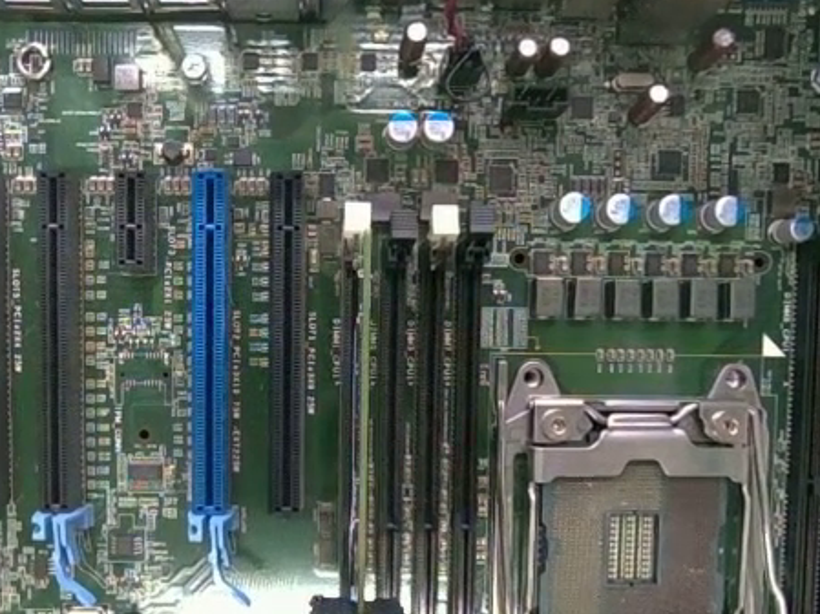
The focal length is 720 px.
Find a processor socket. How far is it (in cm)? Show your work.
Location: (636, 589)
Edge pixels: (494, 540), (771, 547)
Size in the image = √((771 - 494)² + (547 - 540)²) = 277 px
Real size ≈ 7.5 cm
Distance from the camera = focal length · real size / size in the image = 720 · 7.5 / 277 = 19.5 cm
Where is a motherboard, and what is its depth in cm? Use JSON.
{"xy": [227, 331], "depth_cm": 19.4}
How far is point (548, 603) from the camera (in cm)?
19.8
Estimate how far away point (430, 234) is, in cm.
18.4
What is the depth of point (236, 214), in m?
0.195
